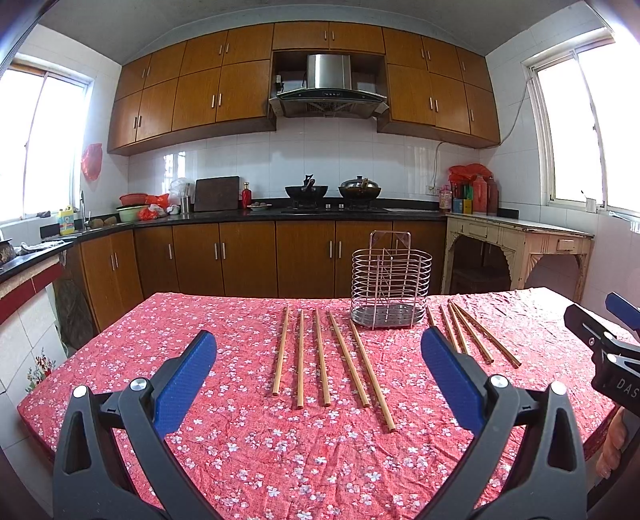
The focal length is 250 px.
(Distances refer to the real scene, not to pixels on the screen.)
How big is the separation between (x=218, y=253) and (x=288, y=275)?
49.8 centimetres

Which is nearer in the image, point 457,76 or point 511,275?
point 511,275

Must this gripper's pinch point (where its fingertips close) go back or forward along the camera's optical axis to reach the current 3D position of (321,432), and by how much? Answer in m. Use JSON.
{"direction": "forward", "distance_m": 0.082}

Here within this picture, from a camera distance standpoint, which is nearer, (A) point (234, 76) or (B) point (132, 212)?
(A) point (234, 76)

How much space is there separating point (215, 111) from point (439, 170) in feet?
6.59

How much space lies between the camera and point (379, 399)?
0.838ft

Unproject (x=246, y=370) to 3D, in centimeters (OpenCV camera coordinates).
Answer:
(-10.2, 15.5, 31.2)

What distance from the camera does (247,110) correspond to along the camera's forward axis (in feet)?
4.96

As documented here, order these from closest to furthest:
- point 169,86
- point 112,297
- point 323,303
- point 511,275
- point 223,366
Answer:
point 223,366
point 323,303
point 511,275
point 112,297
point 169,86

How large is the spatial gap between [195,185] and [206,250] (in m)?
0.78

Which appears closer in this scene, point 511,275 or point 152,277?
point 511,275

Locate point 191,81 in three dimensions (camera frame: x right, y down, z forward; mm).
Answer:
(-1041, -1454, 1413)

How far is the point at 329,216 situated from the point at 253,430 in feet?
4.58

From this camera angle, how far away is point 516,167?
57.94 inches

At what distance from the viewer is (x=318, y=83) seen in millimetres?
1527

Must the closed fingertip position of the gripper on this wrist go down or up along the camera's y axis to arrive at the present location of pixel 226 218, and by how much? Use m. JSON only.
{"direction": "up", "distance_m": 0.305}

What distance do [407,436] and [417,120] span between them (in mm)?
1971

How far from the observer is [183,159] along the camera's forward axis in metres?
1.93

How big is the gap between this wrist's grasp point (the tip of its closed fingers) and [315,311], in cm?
37.5

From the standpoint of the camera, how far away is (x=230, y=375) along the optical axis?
29.8 cm

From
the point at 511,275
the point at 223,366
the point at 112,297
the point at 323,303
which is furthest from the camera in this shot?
the point at 112,297

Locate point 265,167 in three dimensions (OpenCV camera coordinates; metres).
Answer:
(-0.465, -0.793, 1.979)

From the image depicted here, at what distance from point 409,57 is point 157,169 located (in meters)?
2.53

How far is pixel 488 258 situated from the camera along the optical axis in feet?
5.14

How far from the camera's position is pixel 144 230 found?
1.49 meters

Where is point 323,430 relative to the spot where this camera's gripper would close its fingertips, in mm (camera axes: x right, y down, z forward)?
(4, 144, 85)

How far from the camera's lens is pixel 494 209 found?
68.64 inches
